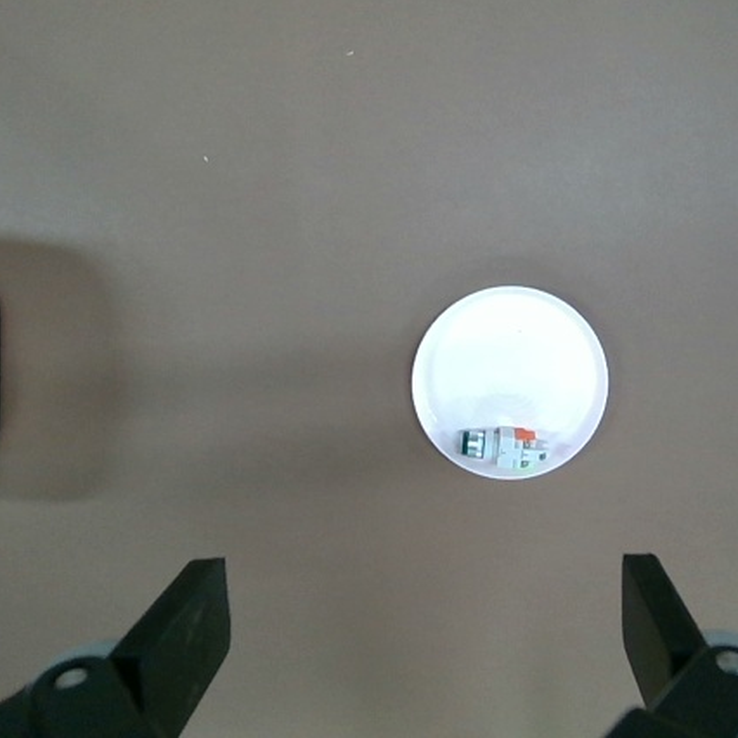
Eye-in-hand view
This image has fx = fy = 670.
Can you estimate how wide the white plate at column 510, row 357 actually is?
The white plate at column 510, row 357: about 184 mm.

